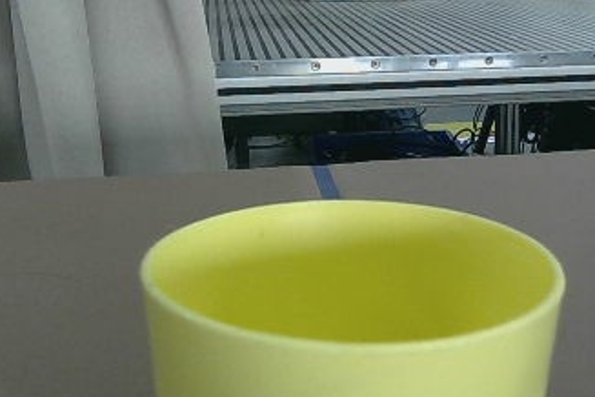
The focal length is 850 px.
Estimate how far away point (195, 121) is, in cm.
98.5
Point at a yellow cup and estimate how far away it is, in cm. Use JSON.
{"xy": [350, 350], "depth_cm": 11.6}
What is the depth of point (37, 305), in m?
0.335
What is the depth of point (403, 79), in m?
1.125
